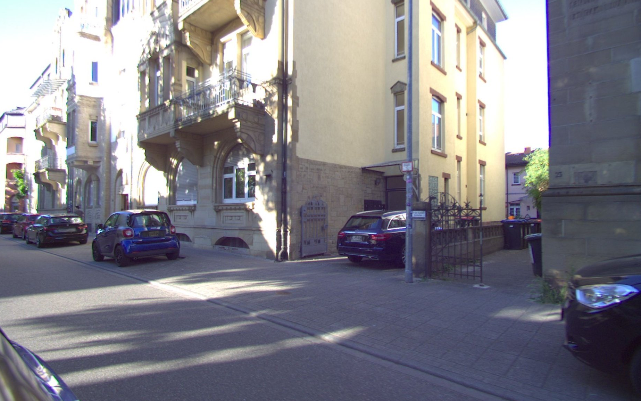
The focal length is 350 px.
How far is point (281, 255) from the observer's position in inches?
396

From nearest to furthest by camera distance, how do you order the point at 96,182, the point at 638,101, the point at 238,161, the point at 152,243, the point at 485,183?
the point at 638,101, the point at 152,243, the point at 238,161, the point at 485,183, the point at 96,182

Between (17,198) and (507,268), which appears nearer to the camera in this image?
(507,268)

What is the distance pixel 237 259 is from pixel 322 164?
3976 millimetres

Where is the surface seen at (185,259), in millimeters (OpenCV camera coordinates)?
(-4148, 1750, 10667)

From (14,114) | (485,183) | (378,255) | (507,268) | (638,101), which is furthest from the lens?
(14,114)

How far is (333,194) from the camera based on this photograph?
38.5 ft

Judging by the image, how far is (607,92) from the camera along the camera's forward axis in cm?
546

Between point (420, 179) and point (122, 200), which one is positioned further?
point (122, 200)

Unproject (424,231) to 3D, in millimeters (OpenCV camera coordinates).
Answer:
(2260, 652, 7517)

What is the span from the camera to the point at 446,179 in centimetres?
1558

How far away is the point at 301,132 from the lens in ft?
34.9

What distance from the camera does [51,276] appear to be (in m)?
8.29

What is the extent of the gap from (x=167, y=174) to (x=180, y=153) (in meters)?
2.99

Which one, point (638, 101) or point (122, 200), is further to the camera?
point (122, 200)

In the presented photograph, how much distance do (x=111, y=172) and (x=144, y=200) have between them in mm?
4452

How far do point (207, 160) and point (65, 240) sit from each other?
26.2 feet

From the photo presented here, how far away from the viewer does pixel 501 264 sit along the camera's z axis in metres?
9.61

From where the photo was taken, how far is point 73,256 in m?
12.7

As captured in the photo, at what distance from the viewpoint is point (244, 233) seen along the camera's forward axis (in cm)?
1111

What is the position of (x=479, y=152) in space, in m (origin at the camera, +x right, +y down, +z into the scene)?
(8.70, -2.54, 19.04)

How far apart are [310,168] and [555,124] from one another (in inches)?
252

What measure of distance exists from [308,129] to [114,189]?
14851mm
